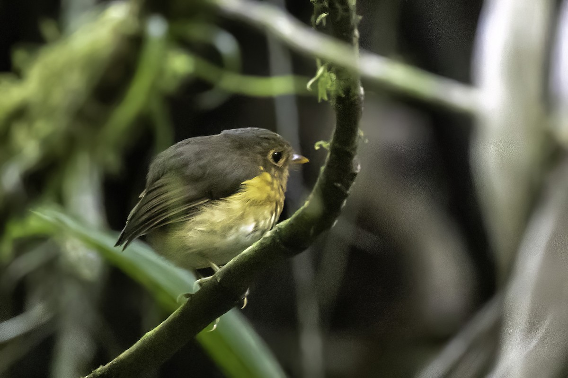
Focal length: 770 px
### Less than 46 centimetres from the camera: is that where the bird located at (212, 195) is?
yes

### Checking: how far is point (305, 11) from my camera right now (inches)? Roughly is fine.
15 inches

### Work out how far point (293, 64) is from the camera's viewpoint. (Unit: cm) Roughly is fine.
37 centimetres

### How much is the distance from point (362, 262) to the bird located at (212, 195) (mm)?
99 millimetres

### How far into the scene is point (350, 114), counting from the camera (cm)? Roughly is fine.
30 centimetres

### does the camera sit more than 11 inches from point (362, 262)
yes

